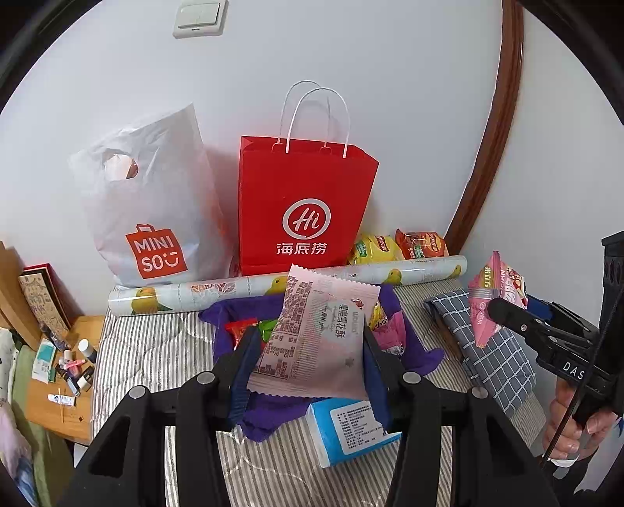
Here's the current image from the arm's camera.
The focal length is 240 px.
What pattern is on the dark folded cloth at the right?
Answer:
It has a grid pattern of thin light lines.
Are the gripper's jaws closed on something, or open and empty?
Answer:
The jaws are closed on a snack packet held between them.
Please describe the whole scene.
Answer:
A wide-angle view shows a striped surface against a pale wall, with two shopping bags, a long printed roll, a purple cloth and assorted snack packets on it. A gripper holds a packet in the foreground, and a second gripper held by a person comes in from the right. A small wooden table with little bottles and boxes stands on the left.
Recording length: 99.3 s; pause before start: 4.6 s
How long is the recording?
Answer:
99.3 s
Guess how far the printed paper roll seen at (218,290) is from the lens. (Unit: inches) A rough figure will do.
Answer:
15
